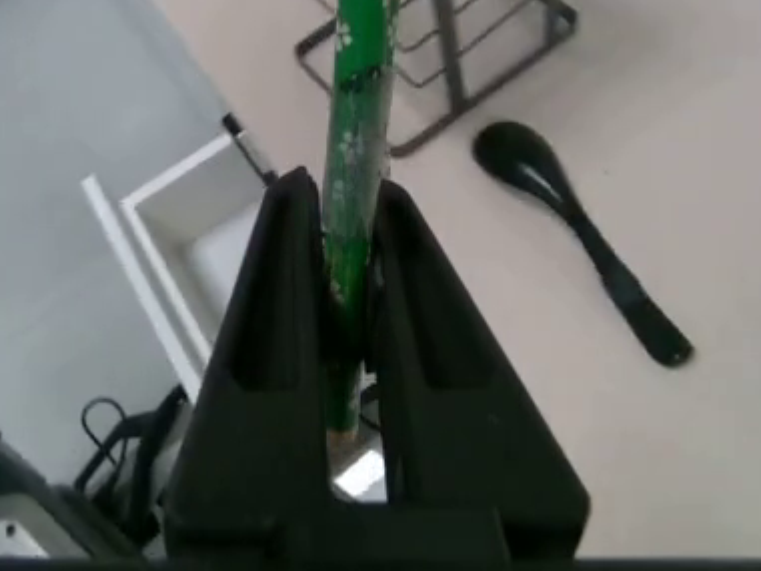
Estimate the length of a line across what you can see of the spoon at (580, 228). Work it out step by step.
Real size ≈ 15.8 cm
Opposite edges: (489, 126), (692, 353)
Size in the image = √((692 − 489)² + (353 − 126)²) = 305 px
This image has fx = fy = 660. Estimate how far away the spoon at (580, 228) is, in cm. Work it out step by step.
Distance from the camera = focal length × real size / size in the image = 660 × 15.8 / 305 = 34.2 cm
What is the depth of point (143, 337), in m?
1.273
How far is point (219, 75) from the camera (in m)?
0.470
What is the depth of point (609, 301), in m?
0.351
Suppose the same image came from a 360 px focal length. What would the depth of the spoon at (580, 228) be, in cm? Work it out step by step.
Distance from the camera = focal length × real size / size in the image = 360 × 15.8 / 305 = 18.6 cm
